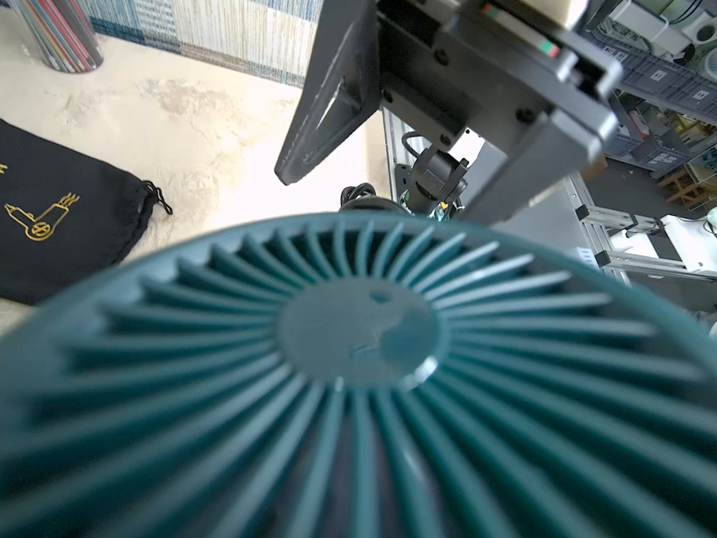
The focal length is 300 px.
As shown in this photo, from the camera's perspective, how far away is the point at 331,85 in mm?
118

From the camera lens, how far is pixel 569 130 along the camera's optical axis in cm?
9.3

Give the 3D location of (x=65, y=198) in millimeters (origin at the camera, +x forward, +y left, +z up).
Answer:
(405, 393, 89)

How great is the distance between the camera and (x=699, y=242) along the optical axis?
749mm

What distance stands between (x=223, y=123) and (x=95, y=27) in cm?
35.7

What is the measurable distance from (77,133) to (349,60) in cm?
54.8

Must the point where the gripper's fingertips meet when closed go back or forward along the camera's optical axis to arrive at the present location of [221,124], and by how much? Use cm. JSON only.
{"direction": "forward", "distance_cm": 43.6}

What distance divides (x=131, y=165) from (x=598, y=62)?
0.56 meters

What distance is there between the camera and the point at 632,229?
74.4 cm

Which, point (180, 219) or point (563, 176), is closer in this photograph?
point (563, 176)

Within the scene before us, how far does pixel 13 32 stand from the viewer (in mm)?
485

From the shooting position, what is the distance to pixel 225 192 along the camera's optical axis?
482 millimetres

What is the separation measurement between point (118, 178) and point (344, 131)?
0.44 meters

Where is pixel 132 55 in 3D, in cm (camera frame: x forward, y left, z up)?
(53.4, 40.4, 35.8)

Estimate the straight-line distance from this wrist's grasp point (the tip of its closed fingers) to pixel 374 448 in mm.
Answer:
53

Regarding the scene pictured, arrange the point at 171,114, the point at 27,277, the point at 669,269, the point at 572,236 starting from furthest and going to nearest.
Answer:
the point at 669,269
the point at 572,236
the point at 171,114
the point at 27,277

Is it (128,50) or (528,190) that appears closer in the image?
(528,190)

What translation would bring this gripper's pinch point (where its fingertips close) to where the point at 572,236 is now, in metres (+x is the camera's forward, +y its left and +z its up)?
(0.582, -0.487, 0.118)

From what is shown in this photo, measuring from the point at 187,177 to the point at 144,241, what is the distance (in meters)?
0.12

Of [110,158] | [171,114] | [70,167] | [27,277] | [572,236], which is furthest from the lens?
[572,236]

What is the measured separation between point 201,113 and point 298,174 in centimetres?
51.1

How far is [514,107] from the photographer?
106 millimetres

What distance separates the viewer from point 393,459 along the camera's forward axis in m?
0.05

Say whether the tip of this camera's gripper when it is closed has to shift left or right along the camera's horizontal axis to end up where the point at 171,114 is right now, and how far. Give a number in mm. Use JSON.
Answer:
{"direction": "left", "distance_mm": 320}

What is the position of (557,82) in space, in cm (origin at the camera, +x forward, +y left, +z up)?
(9.5, -6.5, 5.7)

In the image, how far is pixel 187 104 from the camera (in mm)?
528

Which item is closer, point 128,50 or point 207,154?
point 207,154
